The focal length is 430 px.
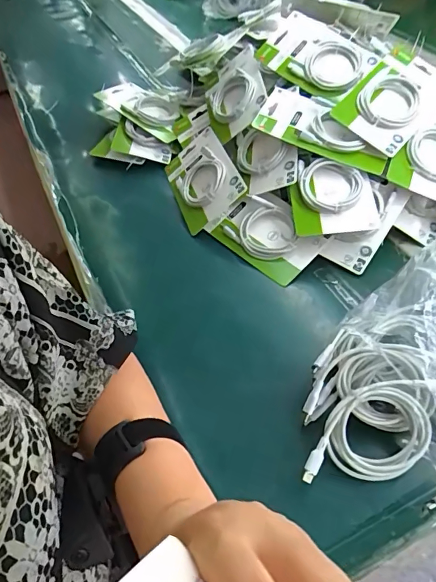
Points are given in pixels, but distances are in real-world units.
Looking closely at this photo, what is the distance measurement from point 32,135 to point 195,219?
362 mm

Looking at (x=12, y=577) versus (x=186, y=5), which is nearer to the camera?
(x=12, y=577)

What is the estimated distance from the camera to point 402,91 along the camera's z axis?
0.61 metres

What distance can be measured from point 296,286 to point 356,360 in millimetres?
164

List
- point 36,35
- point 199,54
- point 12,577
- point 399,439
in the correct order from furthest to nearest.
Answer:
1. point 36,35
2. point 199,54
3. point 399,439
4. point 12,577

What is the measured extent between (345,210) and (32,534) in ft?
1.58

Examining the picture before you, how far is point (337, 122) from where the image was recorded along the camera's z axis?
0.60m

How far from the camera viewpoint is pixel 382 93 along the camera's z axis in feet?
2.03

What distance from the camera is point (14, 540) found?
207 millimetres

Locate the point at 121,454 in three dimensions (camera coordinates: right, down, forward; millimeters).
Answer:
(-66, 110, 283)

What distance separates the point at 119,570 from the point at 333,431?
24.2 centimetres

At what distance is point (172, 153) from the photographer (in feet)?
2.38

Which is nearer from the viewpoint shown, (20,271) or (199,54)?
(20,271)

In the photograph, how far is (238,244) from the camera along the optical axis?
23.08 inches

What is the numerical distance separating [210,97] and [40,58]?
3.107 feet

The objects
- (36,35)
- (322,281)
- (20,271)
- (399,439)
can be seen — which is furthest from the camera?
(36,35)

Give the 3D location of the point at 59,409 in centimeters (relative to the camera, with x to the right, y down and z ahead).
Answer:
(-11.9, 8.9, 31.5)

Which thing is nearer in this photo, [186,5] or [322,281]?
[322,281]

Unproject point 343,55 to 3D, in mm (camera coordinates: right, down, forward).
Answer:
(185, -349, 654)

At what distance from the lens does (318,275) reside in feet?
1.86

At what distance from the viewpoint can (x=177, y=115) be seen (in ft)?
2.47

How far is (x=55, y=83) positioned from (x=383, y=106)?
3.371 feet

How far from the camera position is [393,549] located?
0.36m
